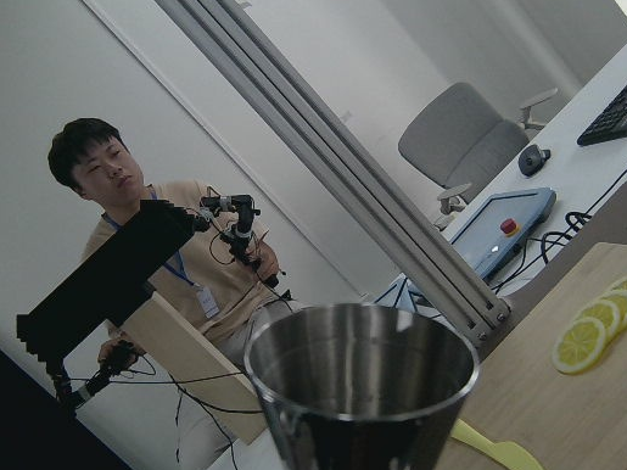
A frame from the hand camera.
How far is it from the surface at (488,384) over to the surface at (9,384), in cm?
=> 225 cm.
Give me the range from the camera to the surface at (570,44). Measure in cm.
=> 250 cm.
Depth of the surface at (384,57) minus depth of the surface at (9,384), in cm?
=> 48 cm.
